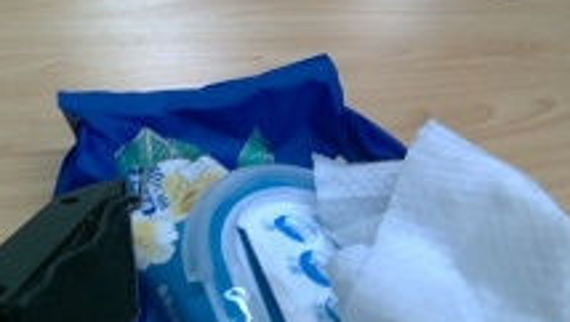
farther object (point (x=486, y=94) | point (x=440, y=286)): Point (x=486, y=94)
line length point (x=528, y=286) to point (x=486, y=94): 21.4 cm
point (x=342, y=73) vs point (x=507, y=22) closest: Point (x=342, y=73)
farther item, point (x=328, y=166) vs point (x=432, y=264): Point (x=328, y=166)
